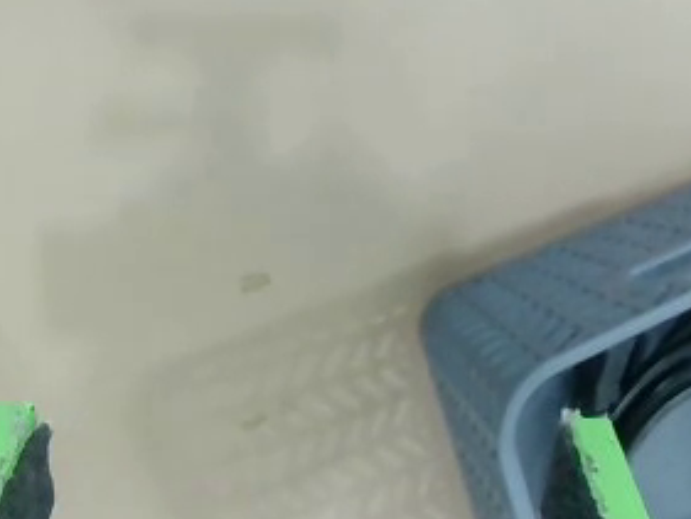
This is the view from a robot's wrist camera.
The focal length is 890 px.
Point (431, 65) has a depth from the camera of 34.8cm.
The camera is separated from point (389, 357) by 36.7cm.
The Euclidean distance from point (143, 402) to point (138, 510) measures 4.9cm.
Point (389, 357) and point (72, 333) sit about 12.9cm from each other.
